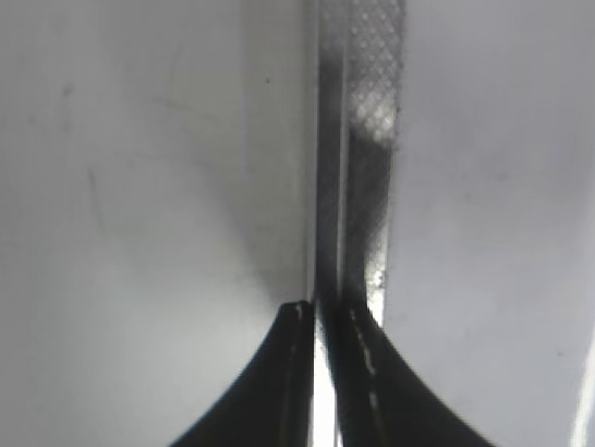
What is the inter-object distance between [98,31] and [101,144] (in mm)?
19

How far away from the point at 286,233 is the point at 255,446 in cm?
4.3

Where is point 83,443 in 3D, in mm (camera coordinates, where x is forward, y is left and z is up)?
(112, 43, -44)

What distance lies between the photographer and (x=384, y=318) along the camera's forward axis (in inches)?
4.46

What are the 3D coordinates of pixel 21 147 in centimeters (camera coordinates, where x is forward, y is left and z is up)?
(9.5, 4.9, 1.3)

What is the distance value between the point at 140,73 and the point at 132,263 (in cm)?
3.6

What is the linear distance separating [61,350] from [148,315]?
1.7cm

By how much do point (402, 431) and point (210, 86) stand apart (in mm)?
62

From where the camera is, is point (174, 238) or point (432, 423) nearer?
point (432, 423)

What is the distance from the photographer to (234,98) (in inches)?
3.64

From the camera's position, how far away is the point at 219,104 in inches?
3.65

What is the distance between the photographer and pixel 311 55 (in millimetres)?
90

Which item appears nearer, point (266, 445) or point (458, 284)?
point (266, 445)

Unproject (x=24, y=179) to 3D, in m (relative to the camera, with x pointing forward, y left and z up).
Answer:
(0.097, 0.049, 0.008)

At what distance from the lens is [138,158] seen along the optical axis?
9.6 centimetres

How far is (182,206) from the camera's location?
101mm

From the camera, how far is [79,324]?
10.8cm

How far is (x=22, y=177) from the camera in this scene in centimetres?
9.7

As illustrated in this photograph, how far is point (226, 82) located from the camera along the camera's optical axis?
9.1 cm

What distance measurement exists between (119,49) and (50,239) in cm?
3.8

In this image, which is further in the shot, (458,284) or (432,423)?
(458,284)
